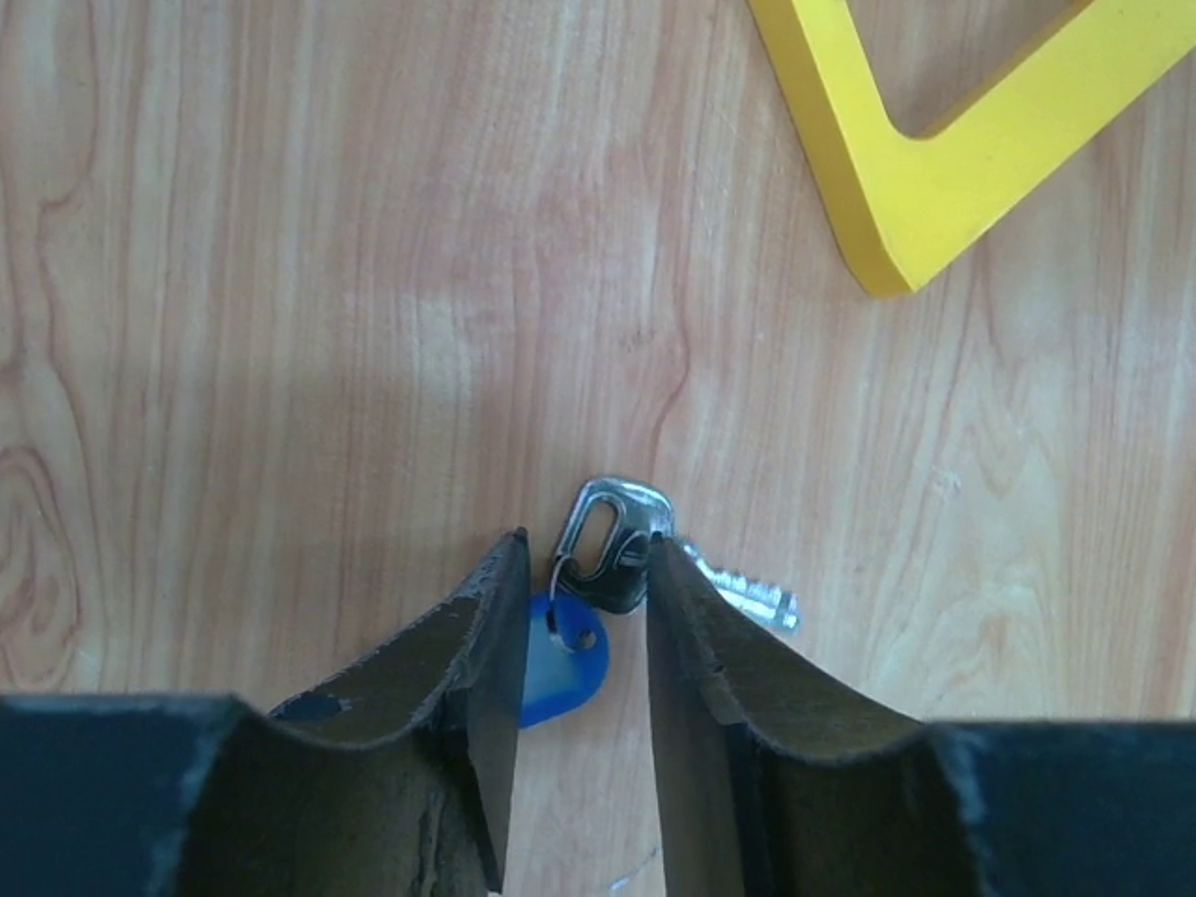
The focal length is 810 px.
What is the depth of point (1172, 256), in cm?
17.4
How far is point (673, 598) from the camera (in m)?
0.11
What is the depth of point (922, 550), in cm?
17.0
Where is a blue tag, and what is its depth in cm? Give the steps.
Position in the image: (567, 654)
Endpoints: (562, 712), (572, 597)
Size in the image = sqrt((572 - 562)^2 + (712 - 597)^2) = 115 px
Actual size ≈ 2.2 cm
Depth = focal length * actual size / size in the image = 810 * 2.2 / 115 = 15.5 cm
